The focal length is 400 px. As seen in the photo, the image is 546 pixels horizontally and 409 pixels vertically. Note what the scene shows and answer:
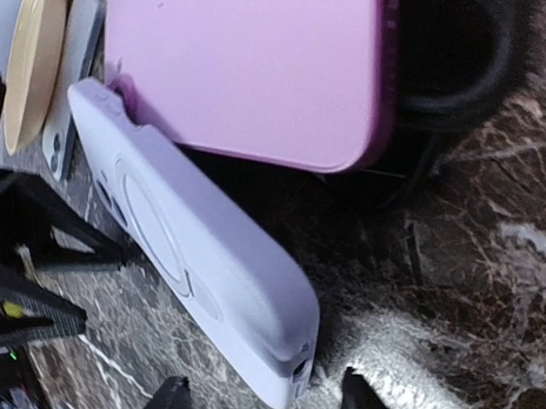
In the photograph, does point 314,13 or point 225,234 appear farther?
point 225,234

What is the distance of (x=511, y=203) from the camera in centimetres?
8.5

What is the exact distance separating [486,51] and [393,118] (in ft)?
0.068

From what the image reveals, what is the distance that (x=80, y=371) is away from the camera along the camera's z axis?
306mm

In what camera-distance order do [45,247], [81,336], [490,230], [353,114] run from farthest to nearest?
[81,336]
[45,247]
[490,230]
[353,114]

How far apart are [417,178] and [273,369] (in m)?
0.061

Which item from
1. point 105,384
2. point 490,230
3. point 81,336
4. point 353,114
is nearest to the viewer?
point 353,114

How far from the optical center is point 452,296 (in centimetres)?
9.7

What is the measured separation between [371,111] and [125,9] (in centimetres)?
12.2

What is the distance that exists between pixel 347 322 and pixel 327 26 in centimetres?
8.7

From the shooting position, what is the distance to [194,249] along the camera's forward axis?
0.106m

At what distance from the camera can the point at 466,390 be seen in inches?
3.66

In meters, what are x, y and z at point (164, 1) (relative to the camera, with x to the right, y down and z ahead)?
(-0.035, -0.065, 0.116)

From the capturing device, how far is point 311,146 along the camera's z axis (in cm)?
7.7

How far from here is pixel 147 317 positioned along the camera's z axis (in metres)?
0.207

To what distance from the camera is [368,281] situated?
114mm

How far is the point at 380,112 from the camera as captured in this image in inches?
2.61

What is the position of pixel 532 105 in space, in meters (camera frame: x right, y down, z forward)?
(0.062, -0.023, 0.080)

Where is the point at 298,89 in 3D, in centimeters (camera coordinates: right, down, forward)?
(0.5, -2.3, 7.7)

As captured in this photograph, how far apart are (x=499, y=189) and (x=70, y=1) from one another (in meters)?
0.369

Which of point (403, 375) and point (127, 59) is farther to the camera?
point (127, 59)

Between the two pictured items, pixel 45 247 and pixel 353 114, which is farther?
pixel 45 247

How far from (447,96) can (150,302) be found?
0.606 feet
